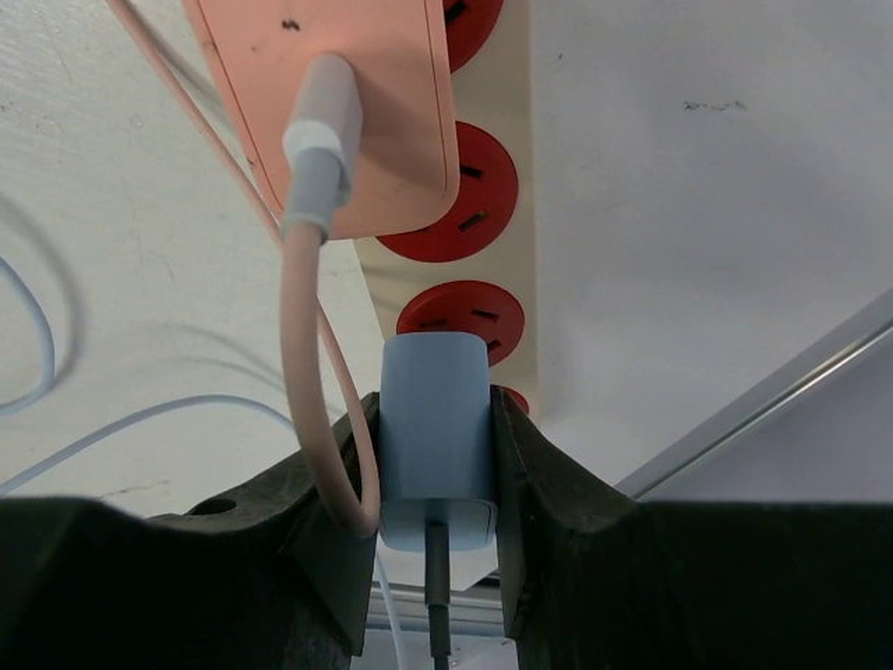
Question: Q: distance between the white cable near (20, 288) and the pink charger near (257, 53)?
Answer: 5.9 inches

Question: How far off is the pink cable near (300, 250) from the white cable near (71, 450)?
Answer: 9.3 inches

